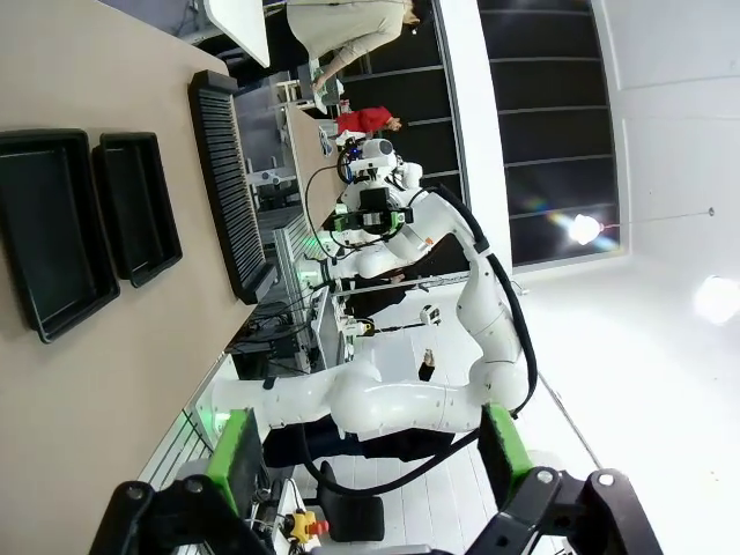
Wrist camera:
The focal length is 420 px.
quick q: pixel <690, 128> under 8 meters from the cam?

yes

Distance, pixel <65, 378> to pixel <619, 300>? Tell me briefly.

Straight-line distance, pixel <65, 378> to pixel <619, 300>: 5.52 meters.

Can you tell how far pixel <480, 163> is from the camera? Use a full sentence.

From the viewpoint of this photo, pixel <480, 163> is 5.48 meters away.

What's the camera's distance to pixel <612, 485>? Use a full sentence.

Pixel <612, 485> appears at a camera distance of 0.08 meters.

How distant is pixel <480, 163> from pixel <590, 41>? Use a full sentence.

The distance separating pixel <590, 41> and pixel <480, 163> is roughly 2.67 meters.

Give the depth of pixel <590, 41> relative to the camera. Use a full sentence.

Pixel <590, 41> sits 4.84 meters from the camera.

How distant is pixel <690, 128> from pixel <534, 250>? Use a full sentence.

The distance separating pixel <534, 250> and pixel <690, 128> is roughly 2.91 meters.

Which object has the greater depth, pixel <534, 250> or pixel <65, 378>? Use a full sentence.

Measured from the camera, the farther of pixel <534, 250> and pixel <65, 378> is pixel <534, 250>.

